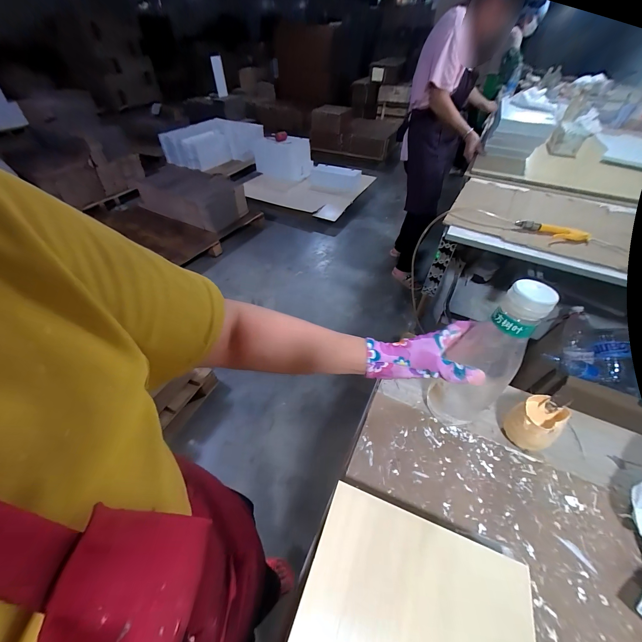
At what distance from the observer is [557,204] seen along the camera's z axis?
1.048 meters

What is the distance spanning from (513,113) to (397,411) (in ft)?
5.507

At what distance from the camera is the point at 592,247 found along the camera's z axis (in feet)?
2.667

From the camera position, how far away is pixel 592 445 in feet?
1.317

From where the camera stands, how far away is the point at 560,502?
347 mm

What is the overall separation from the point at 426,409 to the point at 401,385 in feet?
0.171

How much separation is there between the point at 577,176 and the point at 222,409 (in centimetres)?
216.0

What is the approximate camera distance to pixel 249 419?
4.520 feet

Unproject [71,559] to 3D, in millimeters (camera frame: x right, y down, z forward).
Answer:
(-107, 103, 117)

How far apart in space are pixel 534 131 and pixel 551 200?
1.147 ft

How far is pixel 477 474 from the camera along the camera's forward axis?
0.366m

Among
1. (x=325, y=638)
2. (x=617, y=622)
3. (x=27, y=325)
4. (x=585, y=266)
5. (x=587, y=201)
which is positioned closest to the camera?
(x=27, y=325)

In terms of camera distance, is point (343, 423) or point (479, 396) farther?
point (343, 423)

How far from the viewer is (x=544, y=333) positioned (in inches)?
48.24

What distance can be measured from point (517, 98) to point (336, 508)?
1.933 metres

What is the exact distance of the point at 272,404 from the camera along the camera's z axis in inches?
55.82

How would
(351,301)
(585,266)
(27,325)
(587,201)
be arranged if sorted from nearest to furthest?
(27,325) < (585,266) < (587,201) < (351,301)

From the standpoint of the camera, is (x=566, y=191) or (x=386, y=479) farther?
(x=566, y=191)

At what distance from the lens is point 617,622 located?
0.277 m

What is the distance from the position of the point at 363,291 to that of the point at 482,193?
1202mm

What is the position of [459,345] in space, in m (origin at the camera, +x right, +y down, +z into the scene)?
(0.221, 0.040, 0.436)

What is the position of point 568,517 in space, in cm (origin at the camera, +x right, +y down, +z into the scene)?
(30.5, 24.2, 33.6)
